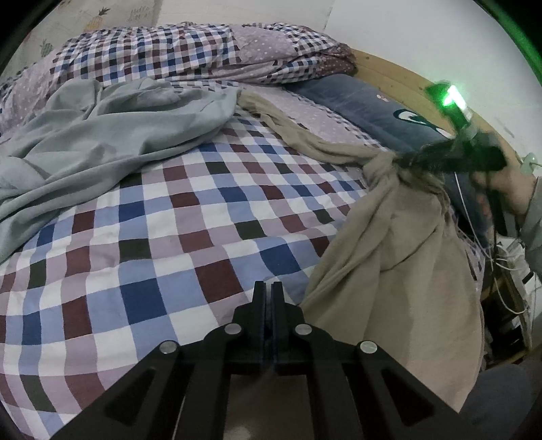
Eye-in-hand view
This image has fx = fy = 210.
How far is the dark blue pillow at (366,102) beyond the spot at (239,150) as seen from the camera in cm? Just the number. Answer: 34.9
Give me the difference in range between the spot at (387,74) and the grey-blue garment at (102,135), the first being farther. Give it in cm. Just the number. Answer: 51.9
Can you estimate how far the beige garment at (407,271) is from the grey-blue garment at (102,135) in cm? Just the number. Answer: 34.3
Depth check: is the spot at (214,99) in front of the spot at (242,265) from the camera's point of view? Answer: no
depth from camera for the beige garment at (407,271)
Give it in cm. Just the number. Answer: 15.3
I'm trying to tell which is farther from the camera, the checked bed cover at (152,237) or the spot at (202,151). Answer: spot at (202,151)
Does the spot at (388,271) lie beyond 7 cm of the camera? Answer: yes
